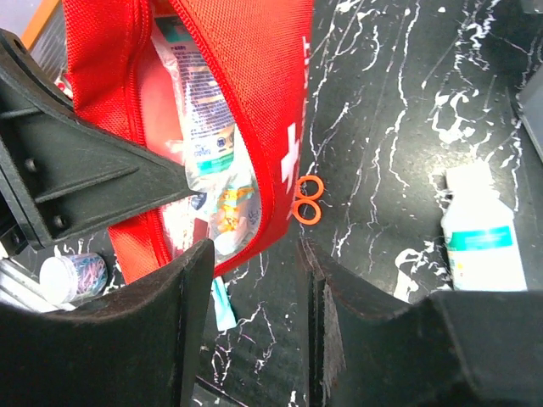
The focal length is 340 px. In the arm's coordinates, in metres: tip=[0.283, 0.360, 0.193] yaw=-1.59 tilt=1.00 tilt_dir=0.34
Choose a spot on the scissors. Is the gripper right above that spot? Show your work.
Scissors: pixel (304, 199)
Spot straight below the gripper: (350, 229)
Offset right in the image ≈ -0.043 m
Offset up in the image ≈ 0.027 m
Image right, in the arm's axes = (cos(yaw), sin(yaw)) = (cos(-1.59), sin(-1.59)) = (-0.019, -1.000)
Image up, in the arm's axes = (-sin(yaw), cos(yaw)) = (1.000, -0.019)
Move = offset right * image right + offset up * image up = -0.043 * (-0.019, -1.000) + 0.027 * (1.000, -0.019) = (0.028, 0.042) m
Target = tip + move = (0.283, 0.360) + (0.028, 0.042) = (0.311, 0.402) m
Length of the move = sqrt(0.028^2 + 0.042^2) = 0.050 m
Lined up (within 0.02 m)? 0.050 >= 0.02, so no
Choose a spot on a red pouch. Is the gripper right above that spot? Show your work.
Red pouch: pixel (251, 41)
Spot straight below the gripper: (350, 229)
Offset right in the image ≈ 0.003 m
Offset up in the image ≈ 0.087 m
Image right, in the arm's axes = (cos(yaw), sin(yaw)) = (cos(-1.59), sin(-1.59)) = (-0.019, -1.000)
Image up, in the arm's axes = (-sin(yaw), cos(yaw)) = (1.000, -0.019)
Move = offset right * image right + offset up * image up = 0.003 * (-0.019, -1.000) + 0.087 * (1.000, -0.019) = (0.087, -0.005) m
Target = tip + move = (0.283, 0.360) + (0.087, -0.005) = (0.370, 0.355) m
Length of the move = sqrt(0.087^2 + (-0.005)^2) = 0.087 m
Lined up (within 0.02 m)? 0.087 >= 0.02, so no
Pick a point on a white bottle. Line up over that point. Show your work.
White bottle: pixel (478, 225)
Spot straight below the gripper: (350, 229)
Offset right in the image ≈ 0.097 m
Offset up in the image ≈ 0.006 m
Image right, in the arm's axes = (cos(yaw), sin(yaw)) = (cos(-1.59), sin(-1.59)) = (-0.019, -1.000)
Image up, in the arm's axes = (-sin(yaw), cos(yaw)) = (1.000, -0.019)
Move = offset right * image right + offset up * image up = 0.097 * (-0.019, -1.000) + 0.006 * (1.000, -0.019) = (0.004, -0.097) m
Target = tip + move = (0.283, 0.360) + (0.004, -0.097) = (0.287, 0.263) m
Length of the move = sqrt(0.004^2 + (-0.097)^2) = 0.097 m
Lined up before moving (within 0.02 m)? 0.097 >= 0.02, so no
